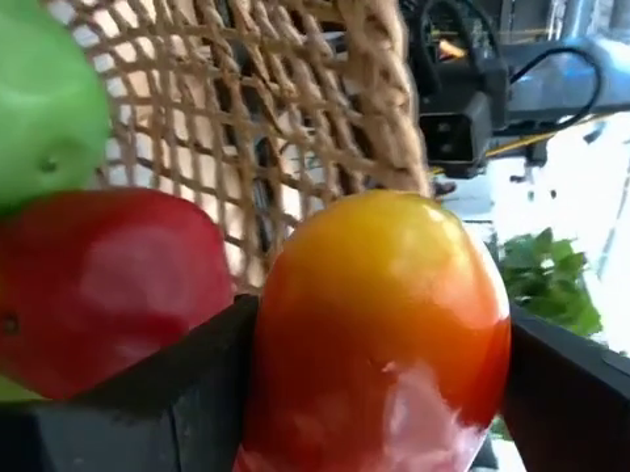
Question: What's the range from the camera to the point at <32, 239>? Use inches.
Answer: 5.2 inches

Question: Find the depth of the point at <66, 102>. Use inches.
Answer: 5.6 inches

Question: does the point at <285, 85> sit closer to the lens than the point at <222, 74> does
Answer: Yes

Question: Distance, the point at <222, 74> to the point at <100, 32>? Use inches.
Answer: 3.4 inches

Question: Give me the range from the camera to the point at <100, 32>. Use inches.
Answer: 10.5 inches

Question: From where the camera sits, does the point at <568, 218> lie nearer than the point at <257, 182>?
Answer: No

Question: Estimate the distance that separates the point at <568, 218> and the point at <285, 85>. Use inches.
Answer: 195.5 inches

